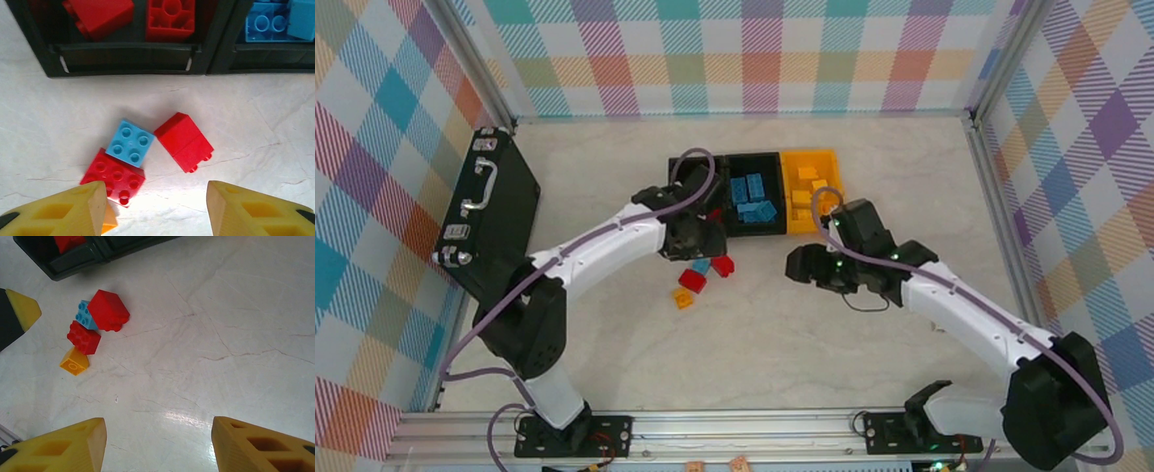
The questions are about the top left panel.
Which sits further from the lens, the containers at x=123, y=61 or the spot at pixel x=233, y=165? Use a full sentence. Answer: Given the spot at pixel x=233, y=165 and the containers at x=123, y=61, the farther one from the lens is the spot at pixel x=233, y=165.
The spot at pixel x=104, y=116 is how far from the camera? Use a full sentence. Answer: The distance between the lens and the spot at pixel x=104, y=116 is 7.0 inches.
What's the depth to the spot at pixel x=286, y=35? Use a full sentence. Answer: The depth of the spot at pixel x=286, y=35 is 6.4 inches.
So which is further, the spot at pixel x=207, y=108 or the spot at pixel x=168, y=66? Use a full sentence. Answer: Out of the spot at pixel x=207, y=108 and the spot at pixel x=168, y=66, the one further from the camera is the spot at pixel x=207, y=108.
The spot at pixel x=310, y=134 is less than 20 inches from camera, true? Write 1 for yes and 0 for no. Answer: 1
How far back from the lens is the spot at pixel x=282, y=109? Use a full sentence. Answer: The spot at pixel x=282, y=109 lies at roughly 7.9 inches from the camera.
